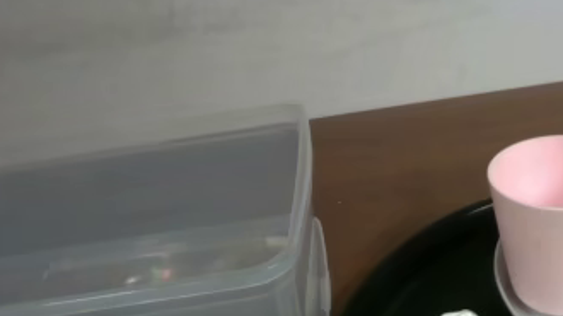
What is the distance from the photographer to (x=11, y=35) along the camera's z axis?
60.8cm

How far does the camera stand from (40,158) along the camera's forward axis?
1.427ft

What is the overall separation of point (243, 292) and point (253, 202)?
0.640ft

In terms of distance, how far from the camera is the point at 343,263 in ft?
1.288

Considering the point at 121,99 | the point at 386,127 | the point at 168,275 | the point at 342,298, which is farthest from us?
the point at 121,99

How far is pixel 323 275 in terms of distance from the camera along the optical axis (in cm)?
37.1

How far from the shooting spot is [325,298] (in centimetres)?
35.1

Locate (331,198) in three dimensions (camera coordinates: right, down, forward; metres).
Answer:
(0.044, 0.035, 0.470)

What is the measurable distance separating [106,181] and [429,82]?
0.349 meters

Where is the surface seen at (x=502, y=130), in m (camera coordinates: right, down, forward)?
(0.214, -0.027, 0.513)

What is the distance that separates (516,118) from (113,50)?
41.6 cm

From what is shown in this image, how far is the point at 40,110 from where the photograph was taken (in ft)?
2.108

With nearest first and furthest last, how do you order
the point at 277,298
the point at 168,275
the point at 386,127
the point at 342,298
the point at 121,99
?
the point at 277,298 → the point at 342,298 → the point at 168,275 → the point at 386,127 → the point at 121,99

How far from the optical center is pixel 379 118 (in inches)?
23.28

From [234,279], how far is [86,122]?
46.1 centimetres

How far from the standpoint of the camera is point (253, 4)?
0.577 metres

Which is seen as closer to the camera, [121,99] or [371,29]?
[371,29]

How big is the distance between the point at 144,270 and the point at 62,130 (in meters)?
0.283

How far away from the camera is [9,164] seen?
437 millimetres

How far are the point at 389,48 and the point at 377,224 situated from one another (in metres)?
0.239

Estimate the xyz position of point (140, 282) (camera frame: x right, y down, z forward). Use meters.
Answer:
(-0.099, 0.090, 0.417)

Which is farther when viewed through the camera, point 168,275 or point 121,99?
point 121,99

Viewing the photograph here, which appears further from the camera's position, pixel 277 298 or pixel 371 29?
pixel 371 29
